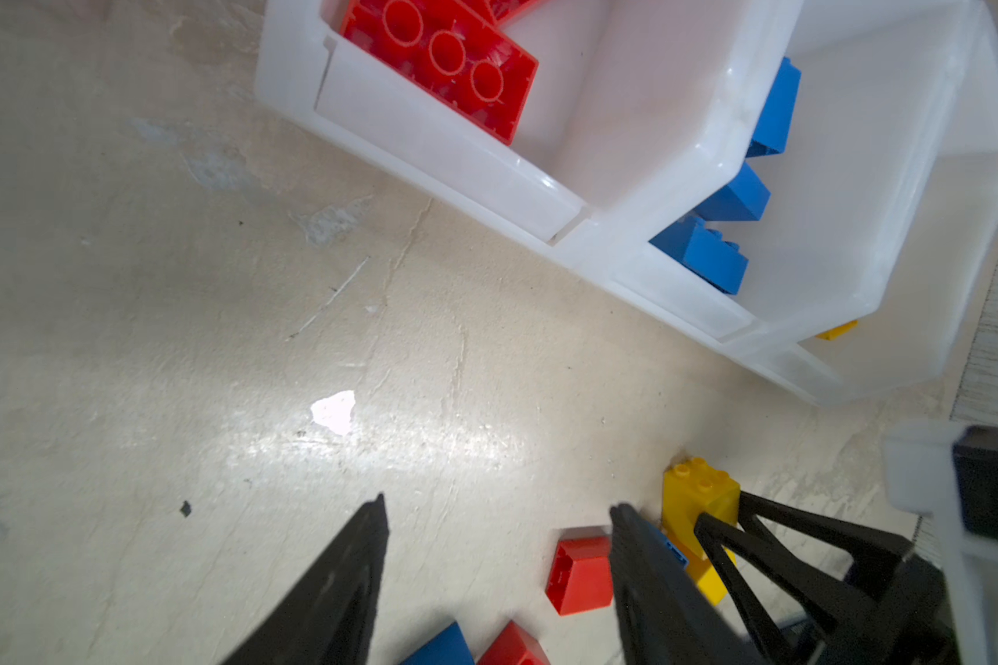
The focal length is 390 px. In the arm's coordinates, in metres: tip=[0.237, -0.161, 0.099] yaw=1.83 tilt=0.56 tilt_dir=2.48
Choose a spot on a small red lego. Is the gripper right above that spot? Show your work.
Small red lego: at (578, 588)
Spot straight below the gripper: (402, 403)
Error right in the picture: about 0.091 m
Error up in the picture: about -0.113 m
Picture right, in the arm's axes = (cos(yaw), sin(yaw)) = (cos(1.83), sin(1.83)) = (-0.256, 0.967)
Picture up, in the arm's axes = (-sin(yaw), cos(yaw)) = (-0.967, -0.256)
Move = error right * picture right + error up * picture up = 0.091 * (-0.256, 0.967) + (-0.113) * (-0.967, -0.256) = (0.086, 0.117) m
New position = tip + move = (0.237, -0.161) + (0.086, 0.117) = (0.323, -0.044) m
Length of the move = sqrt(0.086^2 + 0.117^2) = 0.145 m
Lined up (within 0.02 m)? 0.145 >= 0.02, so no
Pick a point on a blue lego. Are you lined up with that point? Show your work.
Blue lego: at (772, 129)
Spot straight below the gripper: (402, 403)
Error right in the picture: about 0.180 m
Error up in the picture: about 0.118 m
Picture right, in the arm's axes = (cos(yaw), sin(yaw)) = (cos(1.83), sin(1.83)) = (-0.256, 0.967)
Picture up, in the arm's axes = (-sin(yaw), cos(yaw)) = (-0.967, -0.256)
Move = error right * picture right + error up * picture up = 0.180 * (-0.256, 0.967) + 0.118 * (-0.967, -0.256) = (-0.160, 0.144) m
New position = tip + move = (0.237, -0.161) + (-0.160, 0.144) = (0.077, -0.017) m
Length of the move = sqrt((-0.160)^2 + 0.144^2) = 0.215 m
Lined up (within 0.02 m)? 0.215 >= 0.02, so no
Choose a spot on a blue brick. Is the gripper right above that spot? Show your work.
Blue brick: at (737, 204)
Spot straight below the gripper: (402, 403)
Error right in the picture: about 0.165 m
Error up in the picture: about 0.084 m
Picture right, in the arm's axes = (cos(yaw), sin(yaw)) = (cos(1.83), sin(1.83)) = (-0.256, 0.967)
Picture up, in the arm's axes = (-sin(yaw), cos(yaw)) = (-0.967, -0.256)
Move = error right * picture right + error up * picture up = 0.165 * (-0.256, 0.967) + 0.084 * (-0.967, -0.256) = (-0.123, 0.138) m
New position = tip + move = (0.237, -0.161) + (-0.123, 0.138) = (0.114, -0.023) m
Length of the move = sqrt((-0.123)^2 + 0.138^2) = 0.185 m
Lined up (within 0.02 m)? 0.185 >= 0.02, so no
